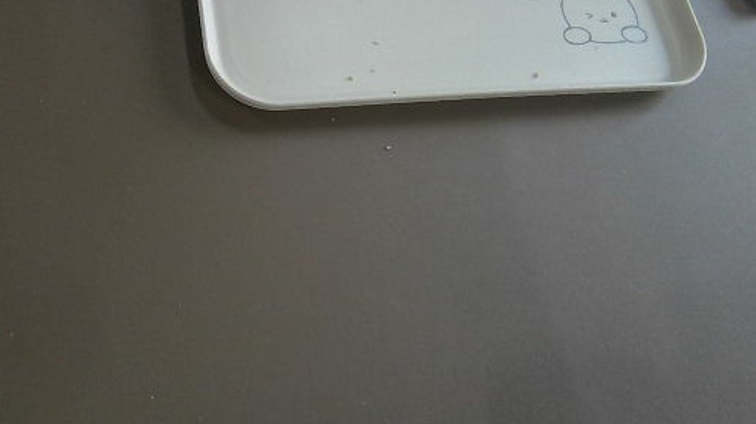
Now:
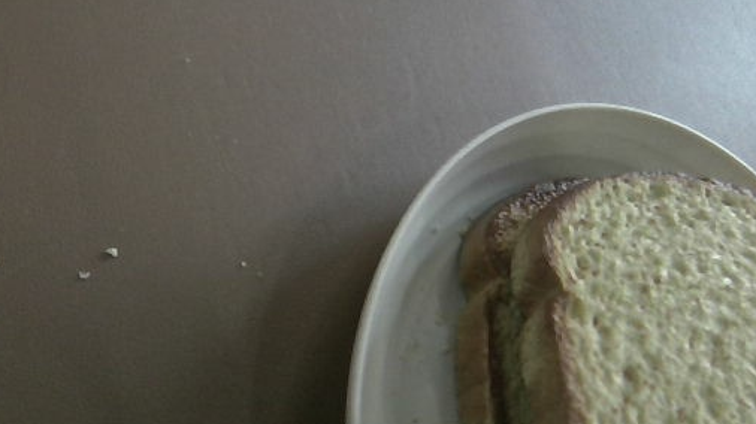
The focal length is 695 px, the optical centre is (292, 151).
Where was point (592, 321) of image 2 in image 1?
out of view
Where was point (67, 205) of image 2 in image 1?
out of view
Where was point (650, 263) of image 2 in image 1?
out of view
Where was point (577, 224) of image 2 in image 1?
out of view
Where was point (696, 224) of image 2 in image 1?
out of view
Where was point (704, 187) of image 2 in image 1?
out of view
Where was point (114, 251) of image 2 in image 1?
out of view
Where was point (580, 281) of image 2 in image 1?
out of view
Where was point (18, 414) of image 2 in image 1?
out of view
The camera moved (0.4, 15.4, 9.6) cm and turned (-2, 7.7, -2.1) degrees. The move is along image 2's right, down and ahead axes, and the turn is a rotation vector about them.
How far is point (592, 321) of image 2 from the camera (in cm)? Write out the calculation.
Match in image 1: out of view, so can't triangulate
Estimated depth: about 17.1 cm
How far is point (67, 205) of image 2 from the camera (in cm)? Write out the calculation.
Match in image 1: out of view, so can't triangulate
Estimated depth: about 18.0 cm
